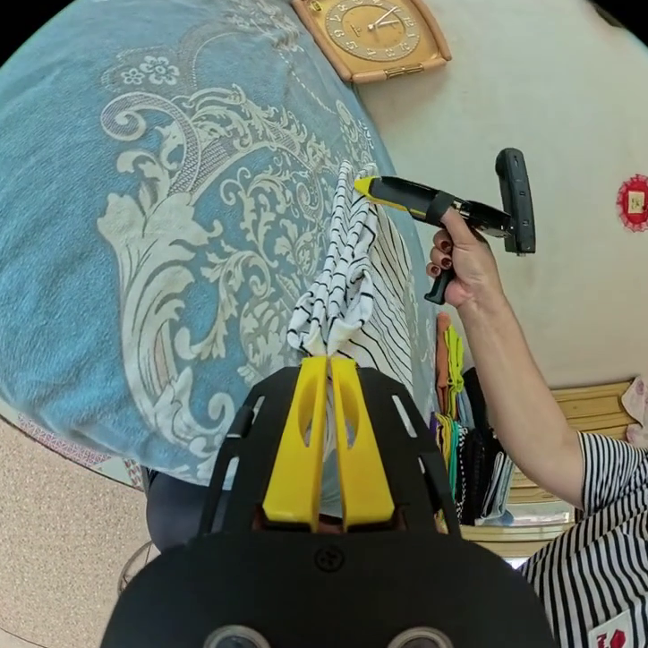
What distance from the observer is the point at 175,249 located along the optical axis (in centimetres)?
16.5

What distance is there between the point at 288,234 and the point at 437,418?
1.10 meters

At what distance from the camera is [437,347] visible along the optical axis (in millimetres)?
1422

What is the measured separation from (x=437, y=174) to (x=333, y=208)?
0.96 meters

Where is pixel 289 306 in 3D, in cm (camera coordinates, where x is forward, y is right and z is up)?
(27.7, -3.8, 2.0)

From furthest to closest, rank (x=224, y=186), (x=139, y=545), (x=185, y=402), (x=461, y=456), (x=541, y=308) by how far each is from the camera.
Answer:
(x=541, y=308) > (x=461, y=456) > (x=139, y=545) > (x=224, y=186) > (x=185, y=402)

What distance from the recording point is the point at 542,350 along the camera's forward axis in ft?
5.26

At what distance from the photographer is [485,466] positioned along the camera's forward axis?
1225 millimetres

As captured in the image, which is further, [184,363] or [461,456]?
[461,456]

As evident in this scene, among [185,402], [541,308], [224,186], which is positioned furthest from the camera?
[541,308]

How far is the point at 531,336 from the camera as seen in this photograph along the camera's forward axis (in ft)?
5.09

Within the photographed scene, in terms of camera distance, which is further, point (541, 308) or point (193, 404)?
point (541, 308)

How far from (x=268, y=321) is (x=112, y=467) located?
0.78 meters

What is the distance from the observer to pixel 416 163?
1.03 meters

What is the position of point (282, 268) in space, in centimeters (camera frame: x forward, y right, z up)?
(27.9, -4.6, 6.3)

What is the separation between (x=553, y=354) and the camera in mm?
1596

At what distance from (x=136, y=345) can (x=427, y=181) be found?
1341mm

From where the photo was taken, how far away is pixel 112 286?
11.9 cm

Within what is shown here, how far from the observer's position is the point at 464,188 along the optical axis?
1.04 meters

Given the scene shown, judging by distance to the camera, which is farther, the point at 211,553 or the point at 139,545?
the point at 139,545

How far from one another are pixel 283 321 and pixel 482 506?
1.66 meters

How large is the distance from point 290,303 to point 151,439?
0.19 m

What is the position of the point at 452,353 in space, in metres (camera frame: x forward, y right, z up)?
(1.357, 0.757, -0.156)
